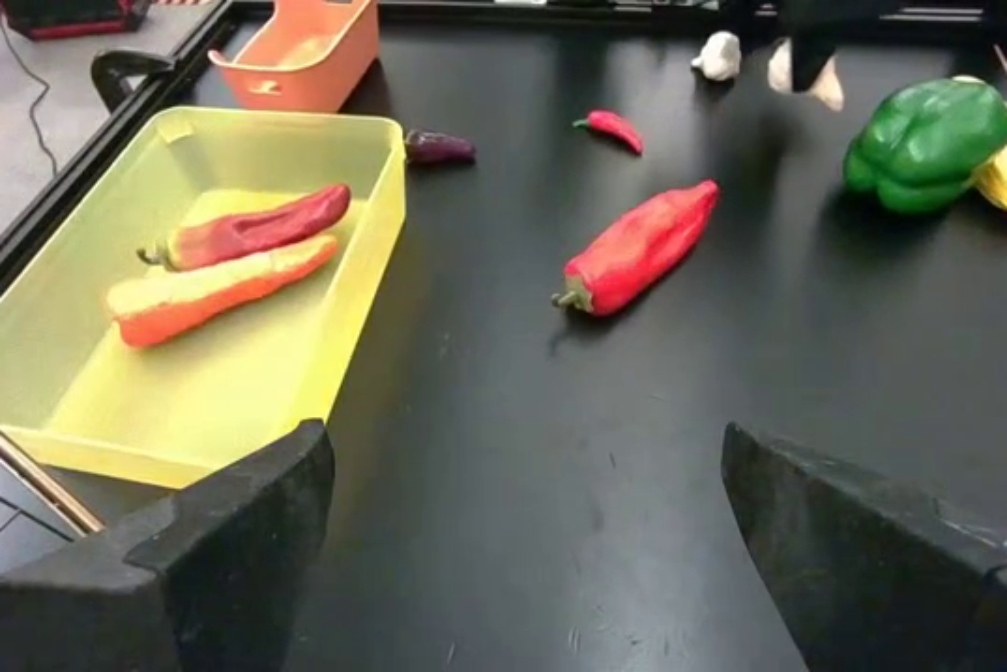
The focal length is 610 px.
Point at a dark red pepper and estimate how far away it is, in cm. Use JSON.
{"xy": [248, 227], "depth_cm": 40.0}
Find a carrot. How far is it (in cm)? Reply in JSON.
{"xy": [219, 294], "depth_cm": 37.8}
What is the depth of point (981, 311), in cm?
35.7
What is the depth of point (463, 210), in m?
0.440
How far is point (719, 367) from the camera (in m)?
0.349
